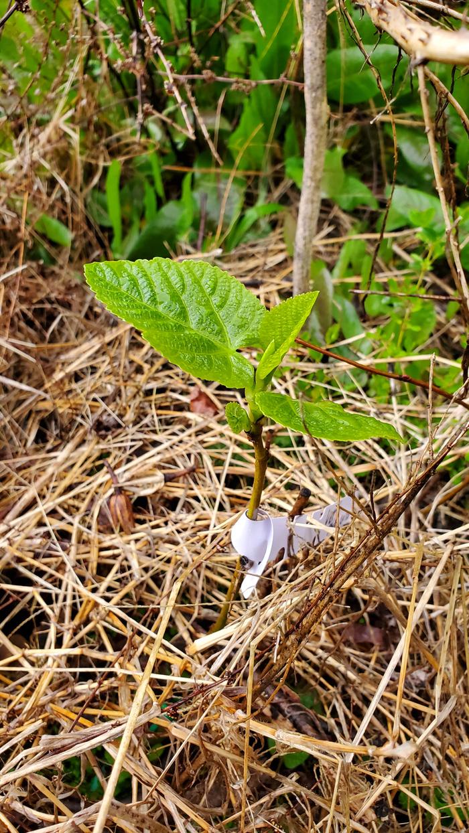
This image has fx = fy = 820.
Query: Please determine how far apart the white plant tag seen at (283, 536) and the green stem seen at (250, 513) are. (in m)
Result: ~0.036 metres
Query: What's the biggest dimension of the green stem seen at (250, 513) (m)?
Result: ~0.101 metres
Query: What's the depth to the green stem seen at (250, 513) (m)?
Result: ~0.411 metres
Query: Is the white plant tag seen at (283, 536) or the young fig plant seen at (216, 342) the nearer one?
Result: the young fig plant
